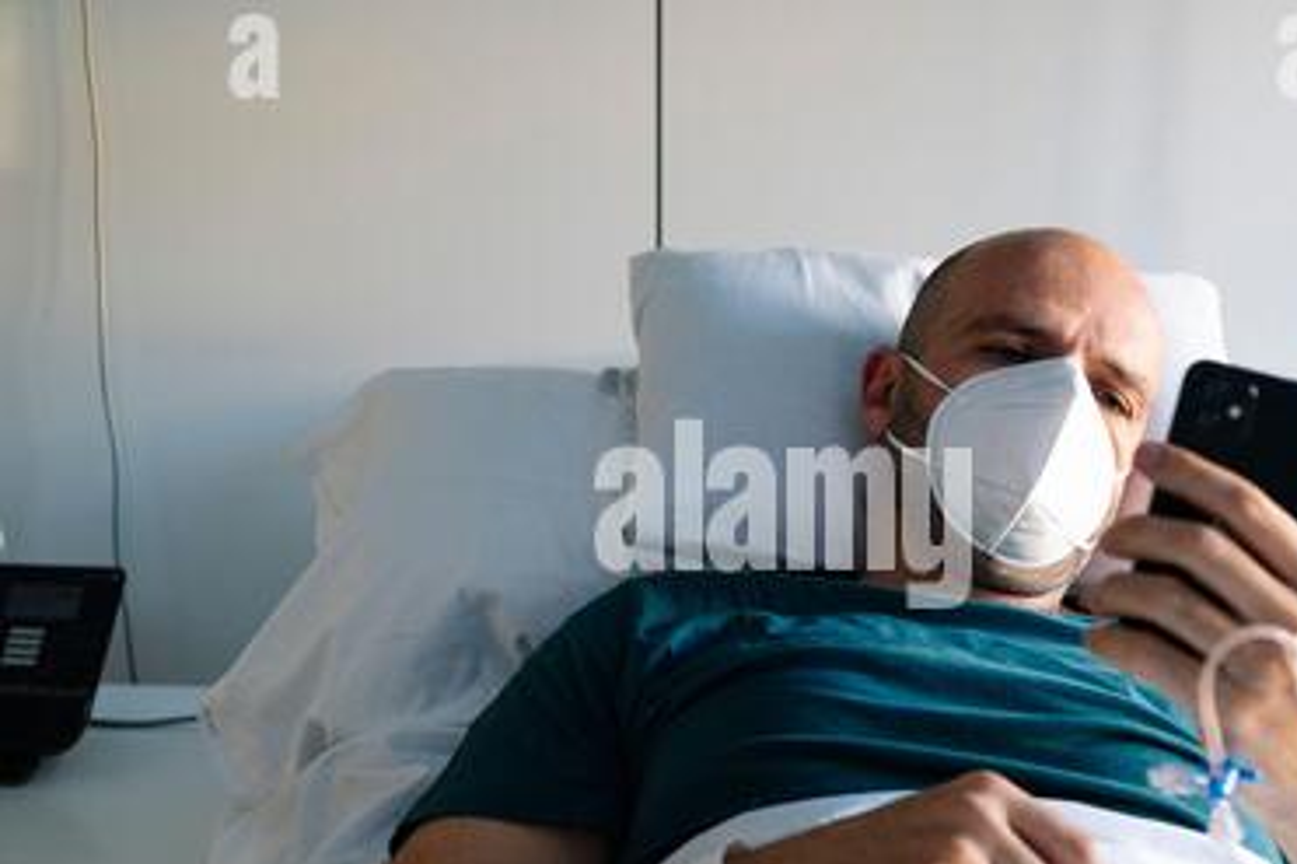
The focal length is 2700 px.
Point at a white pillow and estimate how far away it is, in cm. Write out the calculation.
Position in the image: (812, 348)
Opposite edges: (645, 362), (1218, 320)
Size in pixels = √((1218 − 645)² + (362 − 320)²) = 575 px
Physical size ≈ 44.2 cm
Depth = focal length × physical size ÷ size in pixels = 2700 × 44.2 ÷ 575 = 207.5 cm
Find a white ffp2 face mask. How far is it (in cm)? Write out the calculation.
Position in the image: (1022, 463)
Opposite edges: (903, 355), (1081, 557)
Size in pixels = √((1081 − 903)² + (557 − 355)²) = 269 px
Physical size ≈ 16.7 cm
Depth = focal length × physical size ÷ size in pixels = 2700 × 16.7 ÷ 269 = 167.6 cm
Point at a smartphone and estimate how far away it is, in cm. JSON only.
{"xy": [1256, 435], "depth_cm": 130.2}
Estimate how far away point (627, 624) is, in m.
1.758
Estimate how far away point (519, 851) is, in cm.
161.4
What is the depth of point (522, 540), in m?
2.008
